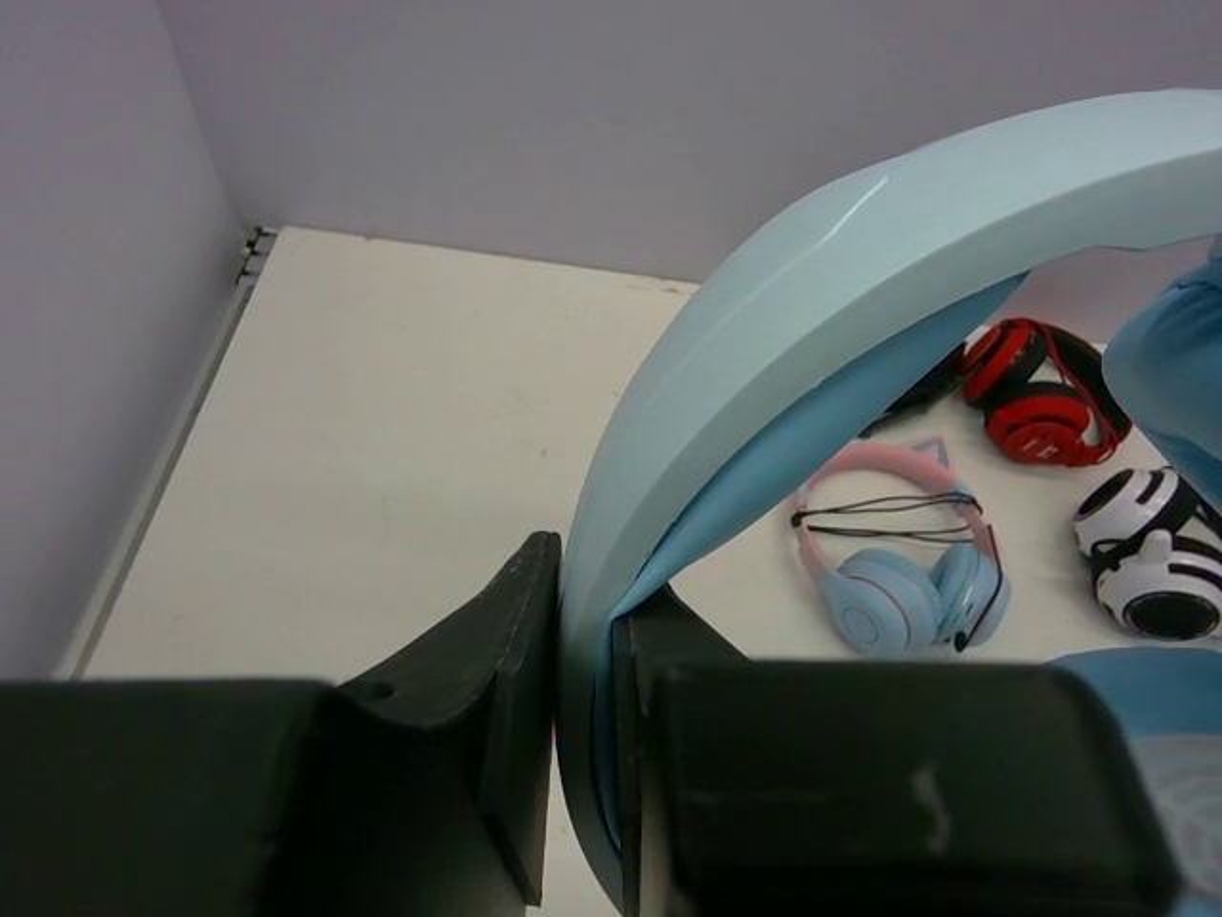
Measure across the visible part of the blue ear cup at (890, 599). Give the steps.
Physical size ≈ 8.0 cm
Endpoints: (832, 619), (932, 586)
Apparent size = √((932 - 832)² + (619 - 586)²) = 105 px
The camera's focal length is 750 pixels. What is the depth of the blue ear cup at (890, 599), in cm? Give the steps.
Depth = focal length · physical size / apparent size = 750 · 8.0 / 105 = 57.1 cm
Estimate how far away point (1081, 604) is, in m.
0.663
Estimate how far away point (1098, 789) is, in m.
0.031
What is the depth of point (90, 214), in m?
0.547
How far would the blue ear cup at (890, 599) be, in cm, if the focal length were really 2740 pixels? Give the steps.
Depth = focal length · physical size / apparent size = 2740 · 8.0 / 105 = 208.8 cm
